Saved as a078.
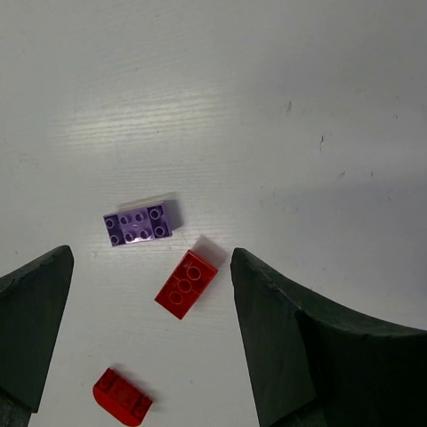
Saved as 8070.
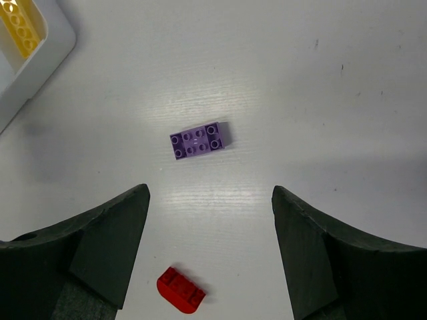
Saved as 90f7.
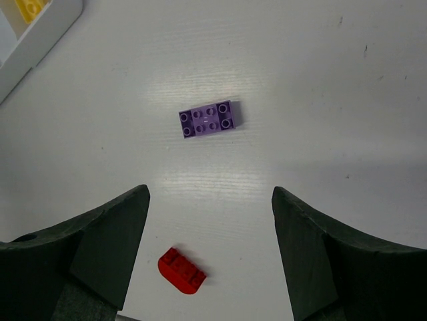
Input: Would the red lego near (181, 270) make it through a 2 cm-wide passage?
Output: No
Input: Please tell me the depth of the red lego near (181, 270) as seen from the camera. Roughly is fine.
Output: 34 cm
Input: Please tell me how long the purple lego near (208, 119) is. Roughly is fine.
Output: 6 cm
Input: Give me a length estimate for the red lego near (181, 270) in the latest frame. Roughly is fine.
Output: 6 cm
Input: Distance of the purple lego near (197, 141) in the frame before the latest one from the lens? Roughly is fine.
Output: 30 cm
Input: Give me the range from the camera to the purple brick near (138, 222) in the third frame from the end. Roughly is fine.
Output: 32 cm
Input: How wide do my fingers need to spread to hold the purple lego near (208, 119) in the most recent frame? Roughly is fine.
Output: 3 cm
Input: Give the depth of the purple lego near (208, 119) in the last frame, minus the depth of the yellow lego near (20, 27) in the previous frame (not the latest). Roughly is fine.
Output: -6 cm
